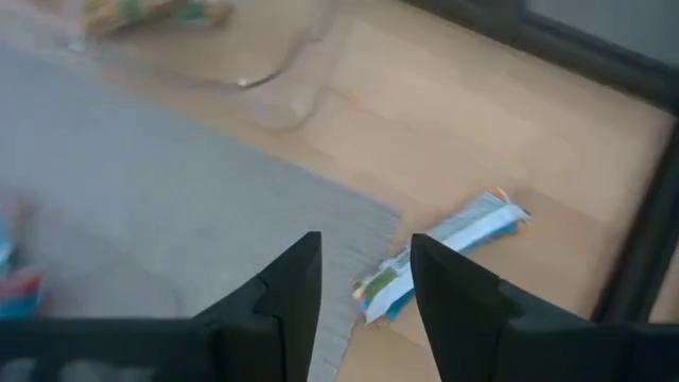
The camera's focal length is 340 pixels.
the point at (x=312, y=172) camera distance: 0.253 m
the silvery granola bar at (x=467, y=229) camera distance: 0.209 m
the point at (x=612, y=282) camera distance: 0.215 m
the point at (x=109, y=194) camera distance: 0.273 m
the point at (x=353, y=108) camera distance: 0.259 m
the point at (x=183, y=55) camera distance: 0.287 m
